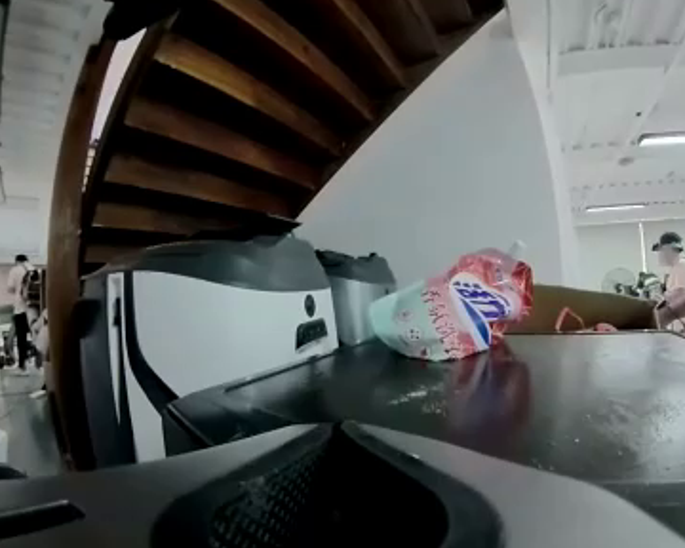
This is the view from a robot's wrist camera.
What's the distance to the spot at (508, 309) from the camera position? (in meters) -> 0.44
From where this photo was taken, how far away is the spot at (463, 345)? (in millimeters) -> 405
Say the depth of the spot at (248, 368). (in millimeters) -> 527
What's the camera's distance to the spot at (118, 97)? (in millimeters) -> 905
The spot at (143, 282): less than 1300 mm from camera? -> Yep.
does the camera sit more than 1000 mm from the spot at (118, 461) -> Nope.
